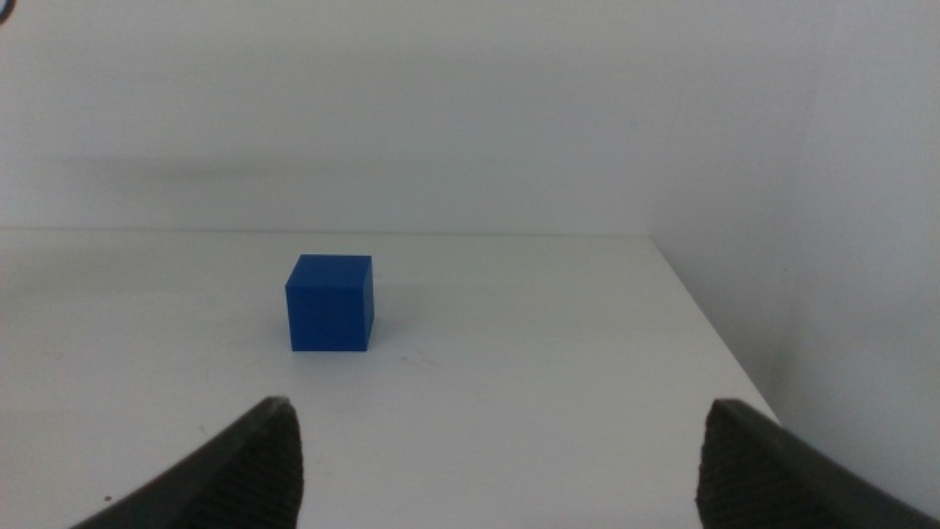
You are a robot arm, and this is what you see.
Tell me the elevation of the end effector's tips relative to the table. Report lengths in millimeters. 176
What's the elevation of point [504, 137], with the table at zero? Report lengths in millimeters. 100
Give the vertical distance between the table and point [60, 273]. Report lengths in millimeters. 0
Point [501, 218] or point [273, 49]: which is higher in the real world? point [273, 49]
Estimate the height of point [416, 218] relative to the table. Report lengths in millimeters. 16
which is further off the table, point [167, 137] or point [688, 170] point [167, 137]
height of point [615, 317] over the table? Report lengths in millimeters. 0
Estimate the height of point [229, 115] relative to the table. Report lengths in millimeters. 115
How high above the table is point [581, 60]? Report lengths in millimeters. 172
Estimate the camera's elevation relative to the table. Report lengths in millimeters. 254
